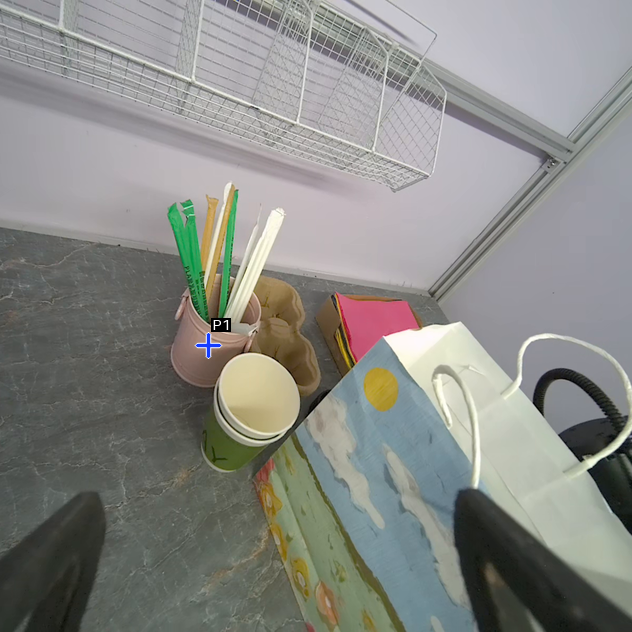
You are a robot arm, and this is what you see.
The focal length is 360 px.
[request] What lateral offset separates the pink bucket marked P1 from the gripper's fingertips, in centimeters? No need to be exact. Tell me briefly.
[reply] 7 cm to the left or so.
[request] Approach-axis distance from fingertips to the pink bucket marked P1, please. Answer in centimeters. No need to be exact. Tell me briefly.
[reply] 31 cm.
